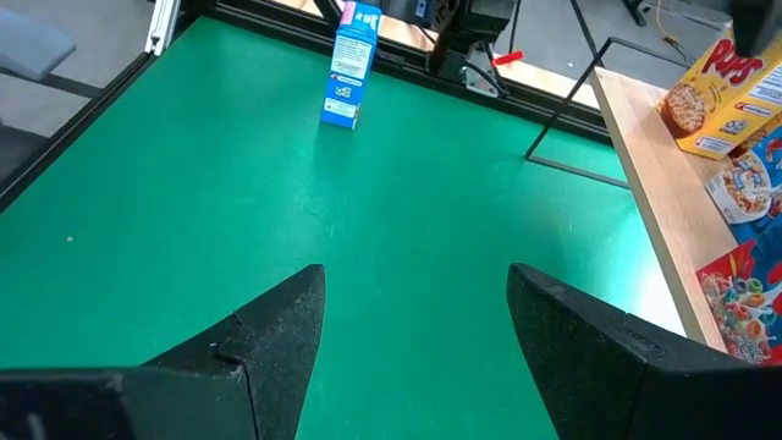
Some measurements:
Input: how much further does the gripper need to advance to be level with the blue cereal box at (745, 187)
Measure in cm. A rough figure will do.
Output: Approximately 21 centimetres.
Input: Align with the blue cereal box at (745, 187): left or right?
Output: My answer: right.
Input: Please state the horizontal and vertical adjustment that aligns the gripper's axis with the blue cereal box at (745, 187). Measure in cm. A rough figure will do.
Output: Shift 28 centimetres to the right and 3 centimetres down.
